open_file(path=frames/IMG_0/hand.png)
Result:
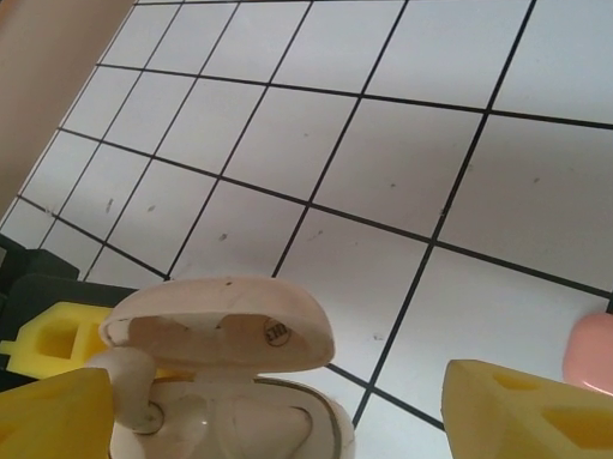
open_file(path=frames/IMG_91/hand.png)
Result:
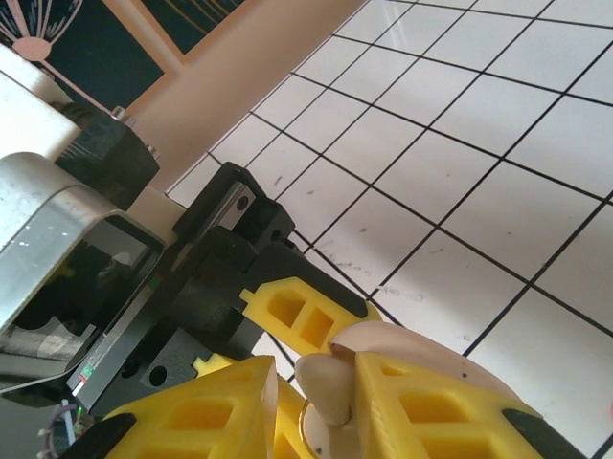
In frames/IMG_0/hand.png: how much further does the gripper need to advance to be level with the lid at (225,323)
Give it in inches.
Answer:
about 0.6 inches
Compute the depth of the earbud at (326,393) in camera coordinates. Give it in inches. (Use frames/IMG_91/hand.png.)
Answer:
about 3.8 inches
